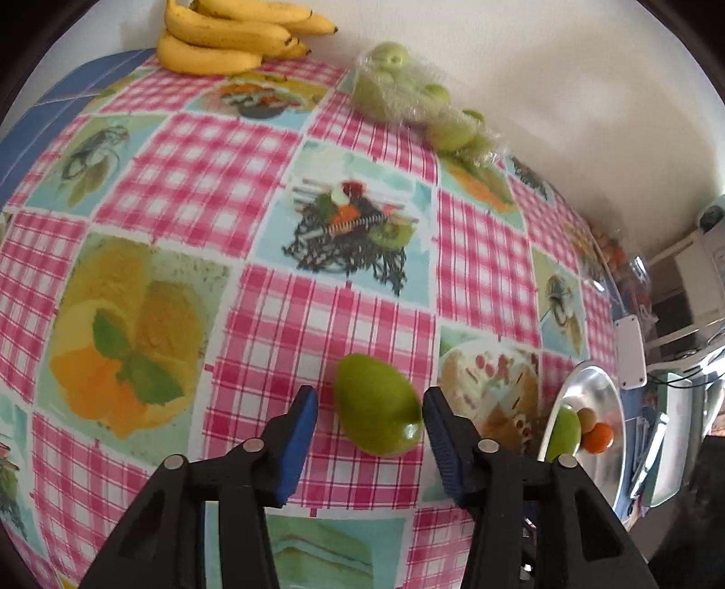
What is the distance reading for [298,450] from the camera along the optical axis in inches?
3.33

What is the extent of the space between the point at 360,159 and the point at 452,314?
0.467 feet

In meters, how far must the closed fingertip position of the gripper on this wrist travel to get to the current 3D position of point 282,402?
0.04

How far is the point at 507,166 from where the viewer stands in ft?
1.03

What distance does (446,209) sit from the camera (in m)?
0.22

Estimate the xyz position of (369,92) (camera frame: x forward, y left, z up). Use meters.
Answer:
(0.190, -0.001, 0.204)

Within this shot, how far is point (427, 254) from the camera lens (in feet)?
0.64

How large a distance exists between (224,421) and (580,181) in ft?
1.92

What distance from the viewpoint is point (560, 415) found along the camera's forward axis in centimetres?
17.7

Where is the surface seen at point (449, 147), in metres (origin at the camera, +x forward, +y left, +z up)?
(0.237, -0.084, 0.176)

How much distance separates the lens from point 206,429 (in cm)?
11.1

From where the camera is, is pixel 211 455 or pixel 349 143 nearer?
pixel 211 455

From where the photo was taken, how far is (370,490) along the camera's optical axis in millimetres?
131

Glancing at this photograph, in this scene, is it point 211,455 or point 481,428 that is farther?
point 481,428

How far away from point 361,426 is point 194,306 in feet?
0.34

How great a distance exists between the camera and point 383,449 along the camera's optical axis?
11.6cm

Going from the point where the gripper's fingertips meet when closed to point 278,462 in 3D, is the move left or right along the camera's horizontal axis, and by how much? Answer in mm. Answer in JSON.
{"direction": "left", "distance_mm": 26}

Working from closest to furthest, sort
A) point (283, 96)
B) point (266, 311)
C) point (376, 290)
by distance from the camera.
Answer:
point (266, 311) < point (376, 290) < point (283, 96)

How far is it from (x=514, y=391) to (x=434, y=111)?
0.827 ft

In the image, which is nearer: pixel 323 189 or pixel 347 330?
pixel 347 330

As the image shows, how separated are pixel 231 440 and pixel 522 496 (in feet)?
0.40

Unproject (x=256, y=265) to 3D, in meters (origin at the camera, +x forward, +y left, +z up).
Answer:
(0.145, 0.062, 0.030)

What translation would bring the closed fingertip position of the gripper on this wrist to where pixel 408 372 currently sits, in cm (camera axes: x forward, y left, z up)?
(3.0, -2.4, 0.3)

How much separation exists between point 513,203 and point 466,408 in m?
0.25

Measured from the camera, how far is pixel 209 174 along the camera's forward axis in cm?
14.7

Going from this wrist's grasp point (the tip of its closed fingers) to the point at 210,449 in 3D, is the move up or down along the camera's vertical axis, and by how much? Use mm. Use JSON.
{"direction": "down", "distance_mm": 28}

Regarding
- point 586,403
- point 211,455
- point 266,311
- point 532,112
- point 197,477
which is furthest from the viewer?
point 532,112
